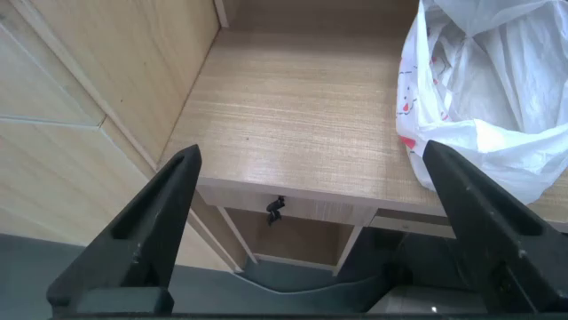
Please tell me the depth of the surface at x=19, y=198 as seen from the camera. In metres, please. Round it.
0.52
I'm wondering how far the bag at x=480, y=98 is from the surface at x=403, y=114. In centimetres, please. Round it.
16
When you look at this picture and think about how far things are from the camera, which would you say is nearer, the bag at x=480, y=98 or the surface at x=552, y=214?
surface at x=552, y=214
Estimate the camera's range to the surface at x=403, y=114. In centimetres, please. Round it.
32
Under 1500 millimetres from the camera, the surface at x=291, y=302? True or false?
True.
